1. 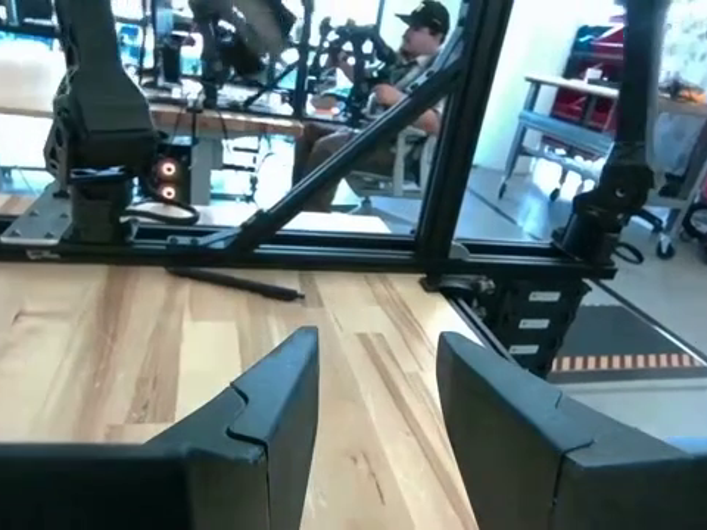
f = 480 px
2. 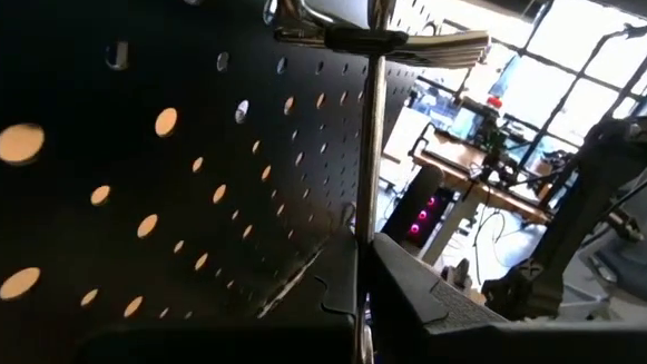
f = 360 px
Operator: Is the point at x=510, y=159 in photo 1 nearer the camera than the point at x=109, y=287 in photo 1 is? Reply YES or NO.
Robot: NO
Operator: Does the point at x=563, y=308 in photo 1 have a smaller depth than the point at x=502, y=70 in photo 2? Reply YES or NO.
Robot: YES
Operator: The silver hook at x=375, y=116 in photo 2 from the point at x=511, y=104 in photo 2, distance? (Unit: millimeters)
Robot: 3800 millimetres
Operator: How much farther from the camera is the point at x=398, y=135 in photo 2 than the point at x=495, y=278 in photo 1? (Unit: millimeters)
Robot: 1672 millimetres
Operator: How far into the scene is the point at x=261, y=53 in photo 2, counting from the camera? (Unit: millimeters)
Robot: 96 millimetres
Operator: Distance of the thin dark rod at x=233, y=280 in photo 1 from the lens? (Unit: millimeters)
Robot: 471 millimetres
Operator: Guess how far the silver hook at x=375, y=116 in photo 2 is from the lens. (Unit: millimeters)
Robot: 91 millimetres
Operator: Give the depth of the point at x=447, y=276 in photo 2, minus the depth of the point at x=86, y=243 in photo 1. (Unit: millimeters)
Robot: 278 millimetres
